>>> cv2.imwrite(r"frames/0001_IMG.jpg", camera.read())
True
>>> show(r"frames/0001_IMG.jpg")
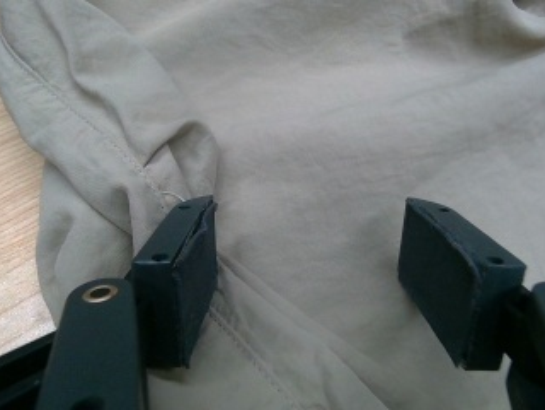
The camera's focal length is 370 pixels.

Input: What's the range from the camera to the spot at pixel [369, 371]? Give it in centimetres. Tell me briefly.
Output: It's about 9.1 cm away.
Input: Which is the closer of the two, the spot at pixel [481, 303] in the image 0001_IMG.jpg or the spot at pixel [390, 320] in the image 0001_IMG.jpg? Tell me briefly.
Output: Should be the spot at pixel [481, 303] in the image 0001_IMG.jpg.
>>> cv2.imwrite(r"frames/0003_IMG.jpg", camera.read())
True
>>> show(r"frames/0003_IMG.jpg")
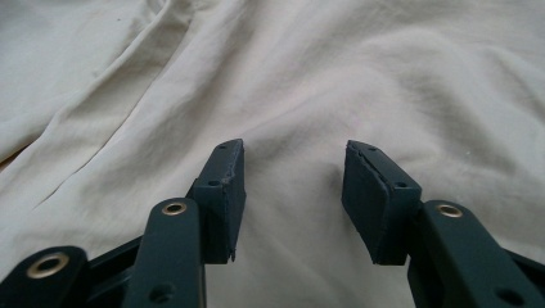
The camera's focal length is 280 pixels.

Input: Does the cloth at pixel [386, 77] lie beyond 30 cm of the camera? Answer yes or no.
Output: no
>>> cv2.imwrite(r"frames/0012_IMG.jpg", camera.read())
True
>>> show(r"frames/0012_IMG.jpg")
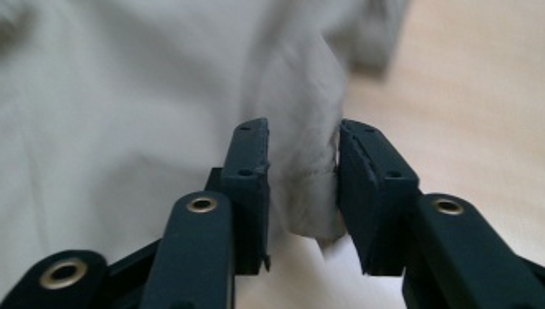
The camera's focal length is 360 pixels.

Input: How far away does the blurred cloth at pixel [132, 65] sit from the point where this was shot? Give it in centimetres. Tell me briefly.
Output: It's 21.5 cm away.
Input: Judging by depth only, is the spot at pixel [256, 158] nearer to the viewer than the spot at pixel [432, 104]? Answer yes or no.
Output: yes
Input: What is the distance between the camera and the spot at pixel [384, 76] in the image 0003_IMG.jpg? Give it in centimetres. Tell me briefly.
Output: That's 15.3 cm.
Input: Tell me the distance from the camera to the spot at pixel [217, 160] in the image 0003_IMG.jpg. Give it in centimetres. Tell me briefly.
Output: Roughly 8.9 cm.
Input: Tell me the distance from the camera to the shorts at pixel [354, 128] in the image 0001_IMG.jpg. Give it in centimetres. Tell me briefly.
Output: Looks like 12.1 cm.
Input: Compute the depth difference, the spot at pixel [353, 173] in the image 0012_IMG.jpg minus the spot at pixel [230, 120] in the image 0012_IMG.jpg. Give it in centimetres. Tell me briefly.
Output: Around -10.6 cm, I think.
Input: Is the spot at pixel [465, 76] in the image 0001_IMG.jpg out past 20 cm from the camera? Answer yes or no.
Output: no
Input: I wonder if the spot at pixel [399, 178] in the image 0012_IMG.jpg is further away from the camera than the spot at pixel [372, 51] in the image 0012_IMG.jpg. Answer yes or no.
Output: no
